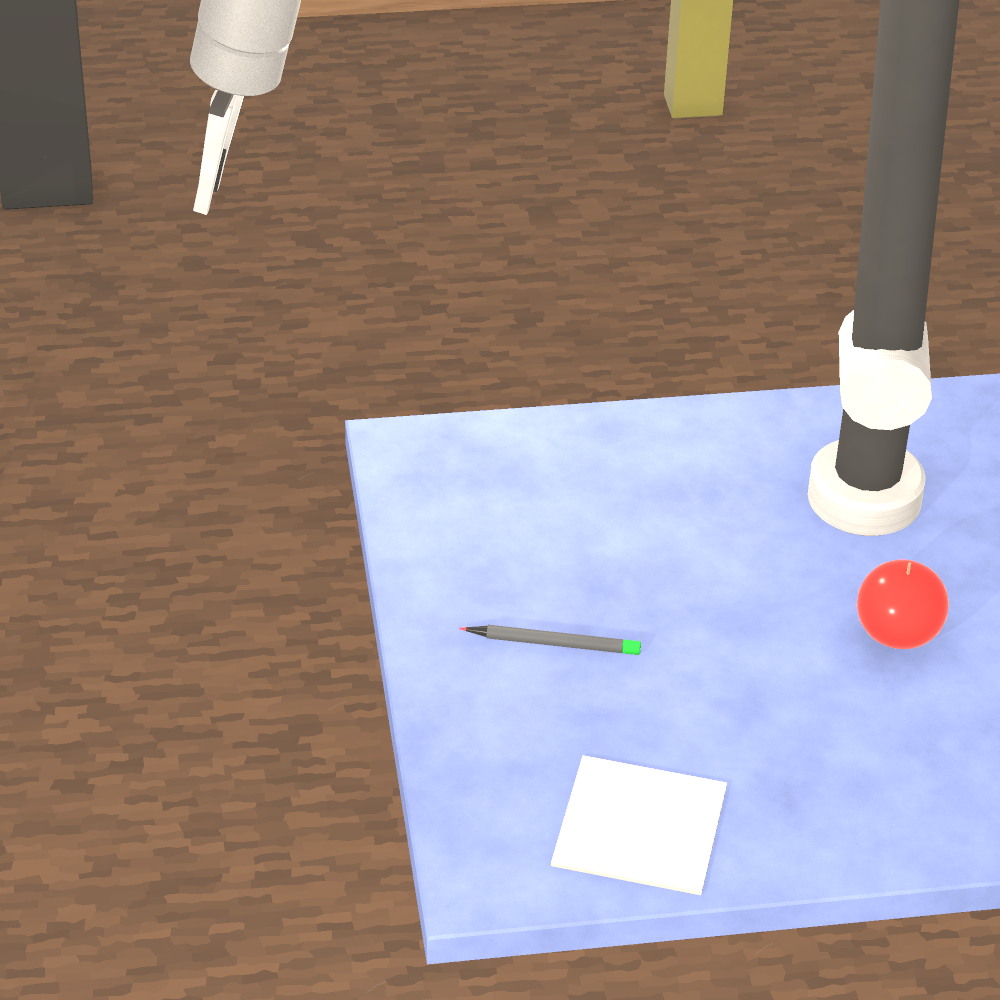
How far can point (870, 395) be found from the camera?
2071mm

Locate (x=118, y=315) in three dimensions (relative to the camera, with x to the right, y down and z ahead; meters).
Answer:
(-0.495, -0.239, 3.408)

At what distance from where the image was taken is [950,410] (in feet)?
7.507

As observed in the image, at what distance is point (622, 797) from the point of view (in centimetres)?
192.9

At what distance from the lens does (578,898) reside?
1.859 metres

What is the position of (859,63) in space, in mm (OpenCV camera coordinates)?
(537, -652, 3925)

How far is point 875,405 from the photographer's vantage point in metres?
2.077

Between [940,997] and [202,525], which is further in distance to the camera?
[202,525]

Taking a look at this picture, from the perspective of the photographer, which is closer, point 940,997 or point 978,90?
point 940,997

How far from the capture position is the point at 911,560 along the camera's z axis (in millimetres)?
2050

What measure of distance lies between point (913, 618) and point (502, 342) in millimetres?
1434

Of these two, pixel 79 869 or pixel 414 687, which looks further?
pixel 79 869

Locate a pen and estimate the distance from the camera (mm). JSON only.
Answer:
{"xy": [556, 639], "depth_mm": 2045}

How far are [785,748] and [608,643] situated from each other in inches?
6.48

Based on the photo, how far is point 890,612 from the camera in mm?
2019

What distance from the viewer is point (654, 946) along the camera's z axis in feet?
8.651

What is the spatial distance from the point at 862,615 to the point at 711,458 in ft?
0.818

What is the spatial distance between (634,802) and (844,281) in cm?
169.9
